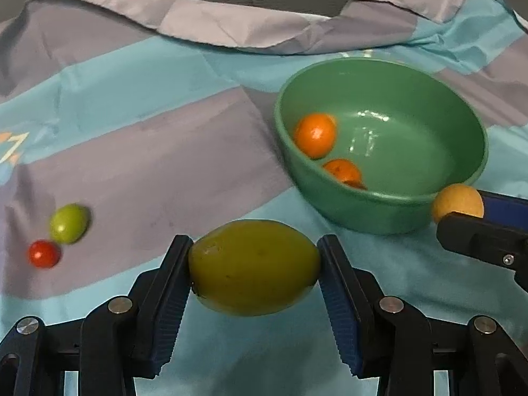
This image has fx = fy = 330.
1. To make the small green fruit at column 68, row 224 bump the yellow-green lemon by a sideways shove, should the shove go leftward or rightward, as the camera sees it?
rightward
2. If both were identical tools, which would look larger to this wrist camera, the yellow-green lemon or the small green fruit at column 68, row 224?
the yellow-green lemon
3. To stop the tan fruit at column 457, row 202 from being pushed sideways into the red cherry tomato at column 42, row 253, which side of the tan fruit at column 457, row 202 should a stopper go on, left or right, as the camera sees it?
left
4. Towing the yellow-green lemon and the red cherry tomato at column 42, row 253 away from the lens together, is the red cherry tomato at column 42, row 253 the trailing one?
no
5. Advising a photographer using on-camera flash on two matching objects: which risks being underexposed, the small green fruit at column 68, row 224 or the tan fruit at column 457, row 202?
the small green fruit
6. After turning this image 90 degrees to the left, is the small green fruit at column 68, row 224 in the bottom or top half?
bottom
